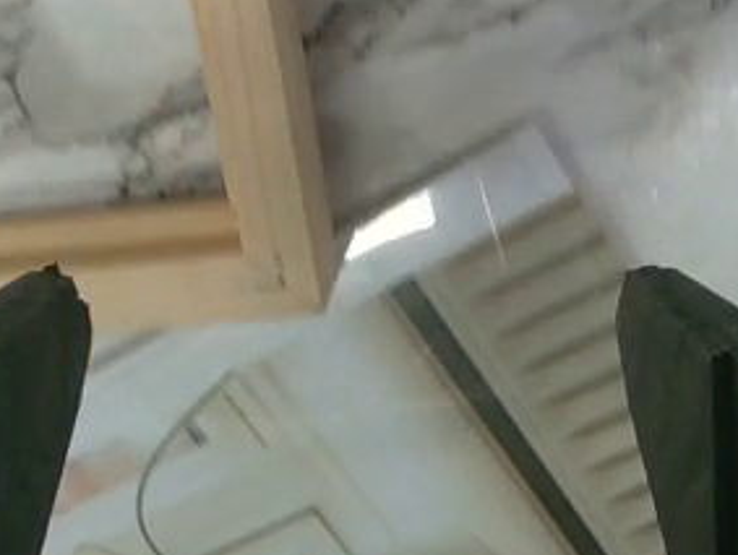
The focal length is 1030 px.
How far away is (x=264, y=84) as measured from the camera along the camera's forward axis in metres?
0.187

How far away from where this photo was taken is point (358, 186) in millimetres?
222

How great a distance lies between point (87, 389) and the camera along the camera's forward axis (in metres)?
0.253

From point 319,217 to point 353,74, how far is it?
0.032 metres

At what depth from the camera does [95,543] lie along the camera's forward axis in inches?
10.61

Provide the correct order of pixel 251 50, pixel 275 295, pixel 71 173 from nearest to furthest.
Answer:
1. pixel 251 50
2. pixel 275 295
3. pixel 71 173

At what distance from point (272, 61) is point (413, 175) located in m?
0.048

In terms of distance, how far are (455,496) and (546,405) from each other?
0.107 feet

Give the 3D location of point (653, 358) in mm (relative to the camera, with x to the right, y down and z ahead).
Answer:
(38, 10, 136)

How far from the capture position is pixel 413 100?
0.213 meters

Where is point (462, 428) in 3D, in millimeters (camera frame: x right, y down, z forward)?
(22, 35, 244)

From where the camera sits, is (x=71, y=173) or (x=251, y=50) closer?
(x=251, y=50)

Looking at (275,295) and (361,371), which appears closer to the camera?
(275,295)

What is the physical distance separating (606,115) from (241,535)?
0.137 metres

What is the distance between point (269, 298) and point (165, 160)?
0.141ft

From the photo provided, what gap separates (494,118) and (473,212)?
0.070ft

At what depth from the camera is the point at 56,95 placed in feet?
0.728

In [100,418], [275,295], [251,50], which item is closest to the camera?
[251,50]

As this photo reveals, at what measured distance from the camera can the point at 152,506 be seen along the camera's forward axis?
0.262m

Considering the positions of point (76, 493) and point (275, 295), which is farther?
point (76, 493)

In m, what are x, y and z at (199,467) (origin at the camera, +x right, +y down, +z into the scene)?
(-0.041, 0.045, 0.256)

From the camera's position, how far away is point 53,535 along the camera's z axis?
0.270m

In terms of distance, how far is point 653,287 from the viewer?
0.136 m
